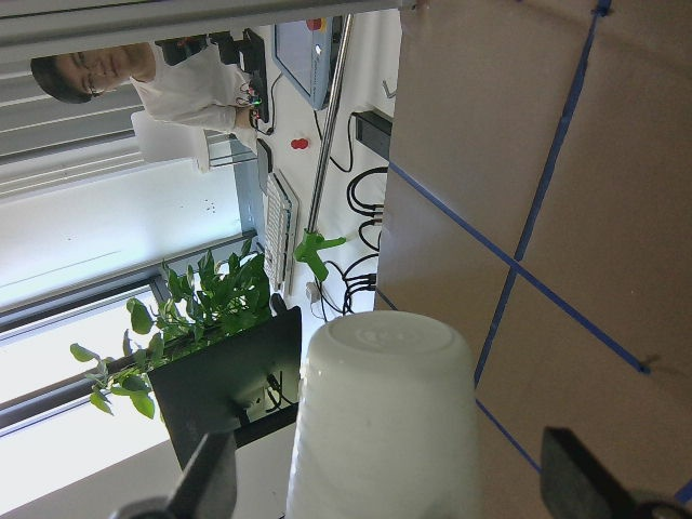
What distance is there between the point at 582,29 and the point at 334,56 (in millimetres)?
505

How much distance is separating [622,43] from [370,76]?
0.463 m

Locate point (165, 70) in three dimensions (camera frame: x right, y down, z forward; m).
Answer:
(-0.502, -0.520, 1.384)

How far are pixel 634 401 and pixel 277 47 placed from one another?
85.8 centimetres

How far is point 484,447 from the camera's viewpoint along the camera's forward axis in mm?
712

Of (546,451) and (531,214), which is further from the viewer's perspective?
(531,214)

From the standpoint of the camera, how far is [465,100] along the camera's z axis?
52.5 centimetres

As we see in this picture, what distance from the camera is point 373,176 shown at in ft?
2.739

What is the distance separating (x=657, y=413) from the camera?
0.444 metres

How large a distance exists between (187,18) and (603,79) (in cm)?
33.8

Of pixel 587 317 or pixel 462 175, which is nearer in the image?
pixel 587 317

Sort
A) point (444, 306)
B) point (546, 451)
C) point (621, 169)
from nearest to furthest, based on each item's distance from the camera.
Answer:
point (546, 451)
point (621, 169)
point (444, 306)

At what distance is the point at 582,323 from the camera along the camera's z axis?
0.485 m

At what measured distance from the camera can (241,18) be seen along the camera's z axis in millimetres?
437

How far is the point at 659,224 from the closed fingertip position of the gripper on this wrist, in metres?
0.334

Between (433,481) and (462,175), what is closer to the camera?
(433,481)

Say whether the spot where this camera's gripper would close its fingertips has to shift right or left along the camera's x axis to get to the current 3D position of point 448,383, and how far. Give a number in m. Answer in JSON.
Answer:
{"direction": "right", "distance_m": 0.019}

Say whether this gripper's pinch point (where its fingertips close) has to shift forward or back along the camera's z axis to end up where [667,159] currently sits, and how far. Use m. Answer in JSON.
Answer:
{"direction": "forward", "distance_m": 0.207}

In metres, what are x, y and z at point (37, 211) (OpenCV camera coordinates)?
(-2.046, -0.317, 3.301)

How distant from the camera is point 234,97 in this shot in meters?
1.541

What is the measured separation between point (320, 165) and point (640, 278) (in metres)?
0.579

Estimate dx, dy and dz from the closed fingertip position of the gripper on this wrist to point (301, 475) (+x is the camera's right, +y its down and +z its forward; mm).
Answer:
(-28, 15, 8)

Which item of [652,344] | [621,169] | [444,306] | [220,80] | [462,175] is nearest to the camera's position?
[621,169]

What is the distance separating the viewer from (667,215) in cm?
38.0

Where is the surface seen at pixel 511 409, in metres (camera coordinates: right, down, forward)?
(0.204, 0.187, 0.628)

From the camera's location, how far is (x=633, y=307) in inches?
17.00

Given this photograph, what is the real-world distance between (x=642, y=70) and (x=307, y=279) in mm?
1050
